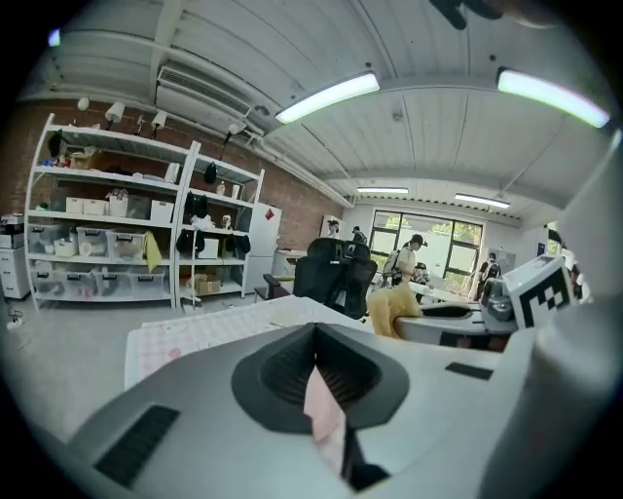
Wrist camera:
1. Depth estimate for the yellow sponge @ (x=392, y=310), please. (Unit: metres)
Approx. 0.149 metres
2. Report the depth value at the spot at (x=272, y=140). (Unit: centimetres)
Approx. 233.6 centimetres
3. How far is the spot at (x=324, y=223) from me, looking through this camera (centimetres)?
Approx. 415.1 centimetres
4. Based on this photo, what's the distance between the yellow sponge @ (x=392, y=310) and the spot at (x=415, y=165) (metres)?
Approx. 3.160 metres
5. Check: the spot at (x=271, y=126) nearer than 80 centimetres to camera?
No
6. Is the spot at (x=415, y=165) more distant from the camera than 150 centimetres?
Yes
